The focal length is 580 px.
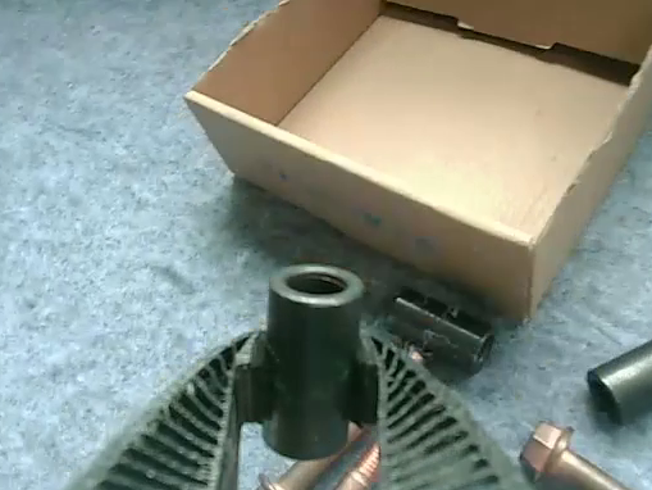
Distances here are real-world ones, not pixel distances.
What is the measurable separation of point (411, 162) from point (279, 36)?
0.084m

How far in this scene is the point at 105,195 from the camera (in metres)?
0.296

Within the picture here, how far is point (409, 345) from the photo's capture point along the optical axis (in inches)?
8.14

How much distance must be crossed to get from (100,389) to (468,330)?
0.481 feet

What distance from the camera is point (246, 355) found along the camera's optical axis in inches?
4.48

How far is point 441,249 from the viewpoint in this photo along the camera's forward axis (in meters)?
0.197

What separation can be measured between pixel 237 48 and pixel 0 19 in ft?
0.900

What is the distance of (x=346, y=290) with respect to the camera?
10.9 centimetres

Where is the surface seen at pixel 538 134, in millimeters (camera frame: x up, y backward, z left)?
(48, -247, -92)

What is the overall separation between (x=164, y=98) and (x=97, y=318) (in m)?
0.136

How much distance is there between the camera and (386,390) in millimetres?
105

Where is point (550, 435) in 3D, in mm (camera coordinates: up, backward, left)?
(-56, -170, -66)

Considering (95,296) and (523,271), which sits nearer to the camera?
(523,271)

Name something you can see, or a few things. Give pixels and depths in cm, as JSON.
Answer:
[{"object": "black sleeve", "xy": [310, 312], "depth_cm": 10.4}]

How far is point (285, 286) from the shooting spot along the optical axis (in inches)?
4.26

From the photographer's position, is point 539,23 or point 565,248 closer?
point 565,248

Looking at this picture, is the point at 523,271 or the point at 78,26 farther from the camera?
the point at 78,26

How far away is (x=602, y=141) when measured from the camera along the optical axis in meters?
0.181
